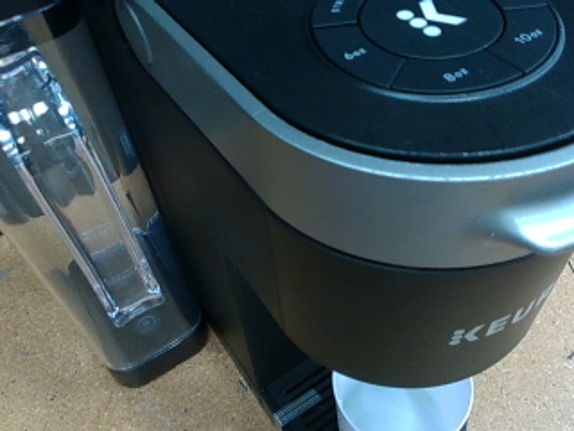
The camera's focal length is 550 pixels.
Q1. how far away is the spot at pixel column 413, row 329 from the camera in this shot
Give it in metres. Round it.
A1. 0.17

Q2. Which object has the greater depth, the spot at pixel column 357, row 17 or the spot at pixel column 74, row 246?
A2. spot at pixel column 74, row 246

Q3. What's the z-distance of the spot at pixel column 262, row 97 from the camera (metres)? Round it.
A3. 0.14

Q4. From where this photo was taken, how far away is the spot at pixel column 365, row 207 (metres)? Round it.
A4. 0.13

Q5. More than 0.2 m between the camera and the spot at pixel column 104, row 404?
A5. Yes.

Q6. Could you check if the spot at pixel column 266, row 142 is closer to the camera than 0.087 m?
A6. No.

Q7. what's the real distance the spot at pixel column 266, row 142 to the spot at pixel column 262, row 97
Give it in metres. Round it.
A7. 0.01

